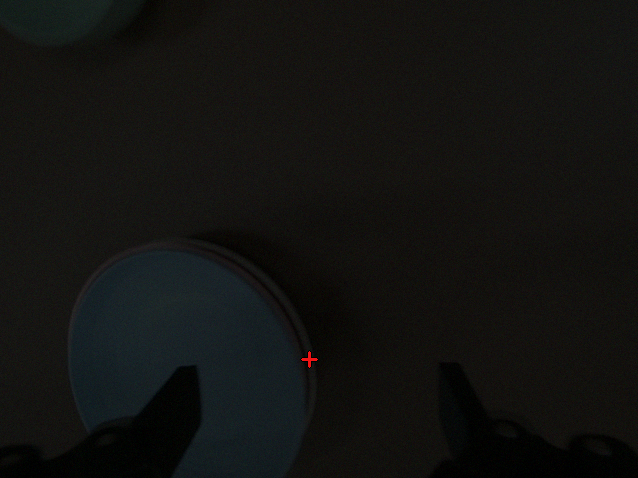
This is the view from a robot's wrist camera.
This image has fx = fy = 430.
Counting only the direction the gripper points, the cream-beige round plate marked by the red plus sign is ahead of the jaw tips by 13 centimeters.
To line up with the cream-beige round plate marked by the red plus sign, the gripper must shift left.
